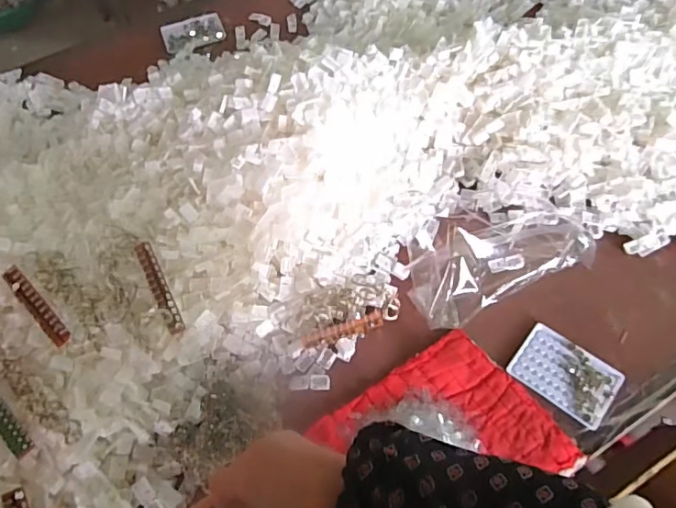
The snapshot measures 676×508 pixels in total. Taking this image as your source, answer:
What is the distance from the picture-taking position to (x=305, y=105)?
75.4cm

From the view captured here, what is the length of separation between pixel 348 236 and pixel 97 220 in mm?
358

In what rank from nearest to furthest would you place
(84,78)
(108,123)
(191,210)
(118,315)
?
(118,315) → (191,210) → (108,123) → (84,78)

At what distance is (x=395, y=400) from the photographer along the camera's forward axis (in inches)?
28.06

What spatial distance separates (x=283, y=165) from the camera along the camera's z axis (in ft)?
2.429

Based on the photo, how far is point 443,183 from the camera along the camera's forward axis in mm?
886

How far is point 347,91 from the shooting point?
798 mm

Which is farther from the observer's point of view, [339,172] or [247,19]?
[247,19]

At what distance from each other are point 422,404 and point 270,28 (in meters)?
0.872

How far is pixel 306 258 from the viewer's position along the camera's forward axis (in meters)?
0.772

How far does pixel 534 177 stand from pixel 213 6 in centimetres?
83.7

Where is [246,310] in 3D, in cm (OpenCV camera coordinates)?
(-12.6, 7.6, 71.9)

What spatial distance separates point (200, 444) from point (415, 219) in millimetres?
453

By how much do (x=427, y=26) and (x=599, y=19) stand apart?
1.042 ft

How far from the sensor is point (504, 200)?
879 mm

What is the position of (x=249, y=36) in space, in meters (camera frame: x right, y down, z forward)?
(-0.191, -0.471, 1.140)

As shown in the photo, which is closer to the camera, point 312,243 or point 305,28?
point 312,243

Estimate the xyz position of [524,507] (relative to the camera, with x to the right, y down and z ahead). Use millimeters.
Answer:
(128, 174, 365)

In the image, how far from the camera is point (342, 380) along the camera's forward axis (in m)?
0.726

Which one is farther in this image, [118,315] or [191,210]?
[191,210]

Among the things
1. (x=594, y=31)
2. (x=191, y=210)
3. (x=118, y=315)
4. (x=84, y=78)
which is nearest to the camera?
(x=118, y=315)

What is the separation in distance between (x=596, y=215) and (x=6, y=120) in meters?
1.069

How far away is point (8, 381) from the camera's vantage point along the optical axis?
60.6 cm
